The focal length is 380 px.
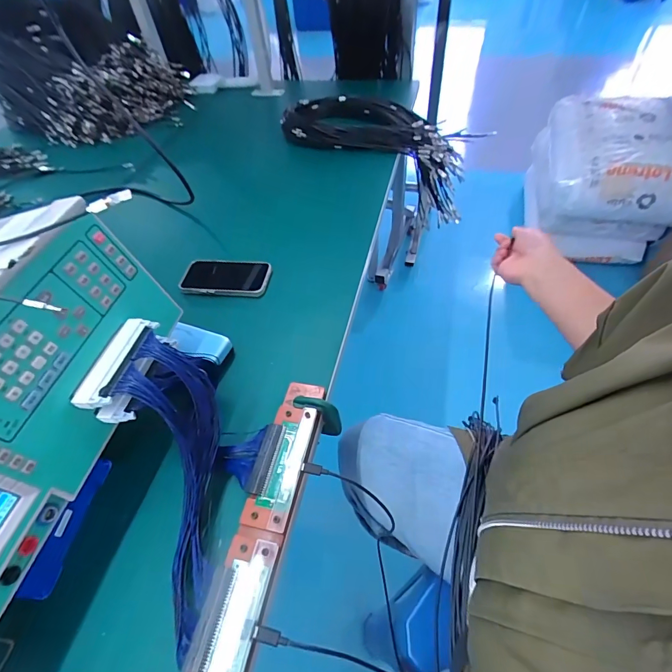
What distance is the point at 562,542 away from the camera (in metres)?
0.215

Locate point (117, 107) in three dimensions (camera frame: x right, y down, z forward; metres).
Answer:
(-0.573, -0.599, 0.995)

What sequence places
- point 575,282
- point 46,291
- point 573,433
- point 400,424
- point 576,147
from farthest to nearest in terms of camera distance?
point 576,147, point 400,424, point 575,282, point 46,291, point 573,433

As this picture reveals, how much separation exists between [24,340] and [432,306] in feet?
5.848

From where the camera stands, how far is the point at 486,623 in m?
0.244

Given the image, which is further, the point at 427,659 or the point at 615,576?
the point at 427,659

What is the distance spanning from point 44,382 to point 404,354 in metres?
1.741

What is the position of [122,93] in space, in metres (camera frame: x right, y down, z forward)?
(-0.559, -0.636, 0.993)

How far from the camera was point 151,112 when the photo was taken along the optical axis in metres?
1.036

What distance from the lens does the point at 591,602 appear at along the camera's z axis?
19.0 cm

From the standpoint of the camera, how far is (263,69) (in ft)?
3.543

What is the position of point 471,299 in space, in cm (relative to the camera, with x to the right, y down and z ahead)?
(71.3, -19.2, 199.6)

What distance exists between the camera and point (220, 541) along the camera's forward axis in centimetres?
40.0

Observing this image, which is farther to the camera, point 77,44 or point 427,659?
point 77,44

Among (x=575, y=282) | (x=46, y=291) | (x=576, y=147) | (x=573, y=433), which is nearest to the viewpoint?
(x=573, y=433)

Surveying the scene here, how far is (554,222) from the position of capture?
1.481m

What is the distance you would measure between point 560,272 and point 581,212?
114.6cm

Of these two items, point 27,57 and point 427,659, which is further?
point 27,57

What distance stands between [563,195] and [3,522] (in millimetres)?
1706

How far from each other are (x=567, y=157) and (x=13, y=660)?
196.1cm

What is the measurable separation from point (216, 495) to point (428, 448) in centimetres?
30.3

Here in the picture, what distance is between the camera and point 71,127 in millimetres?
964

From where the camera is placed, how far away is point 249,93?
1112 mm
